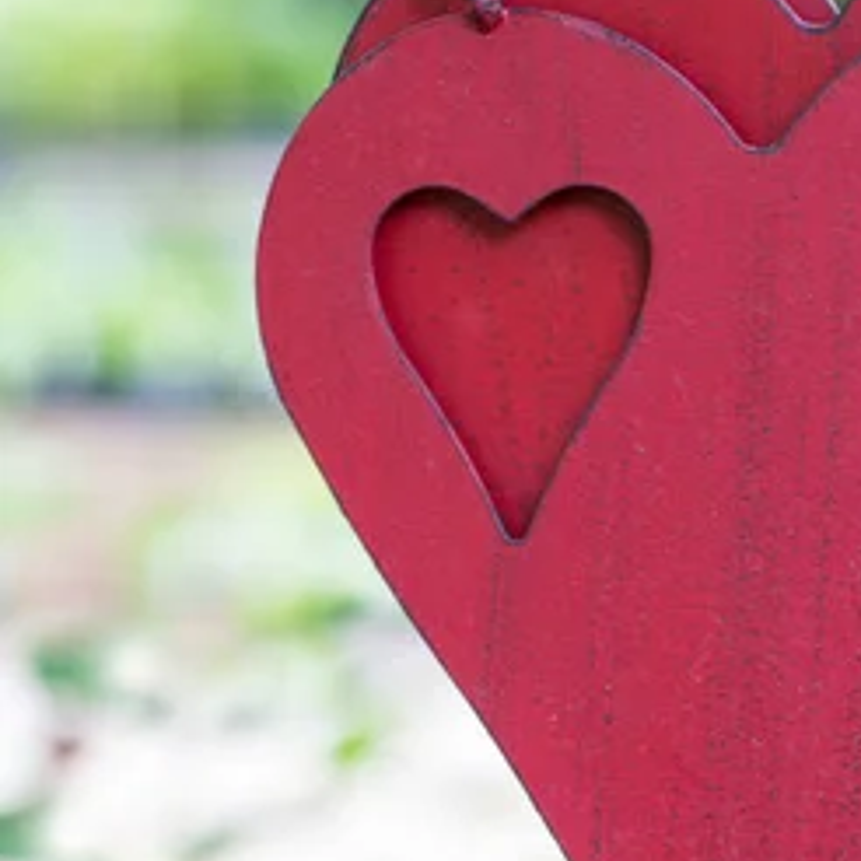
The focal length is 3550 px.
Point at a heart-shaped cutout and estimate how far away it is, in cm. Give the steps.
Pixel: (512, 323)
Opposite edges: (505, 218), (523, 537)
Size in the image = sqrt((523 - 505)**2 + (537 - 218)**2) = 320 px
True size ~ 3.8 cm
Distance from the camera = focal length * true size / size in the image = 3550 * 3.8 / 320 = 42.2 cm
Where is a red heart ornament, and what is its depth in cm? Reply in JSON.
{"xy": [806, 491], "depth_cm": 40.5}
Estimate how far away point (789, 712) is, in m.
0.409
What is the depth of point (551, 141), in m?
0.406
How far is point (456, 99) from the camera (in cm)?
40.7
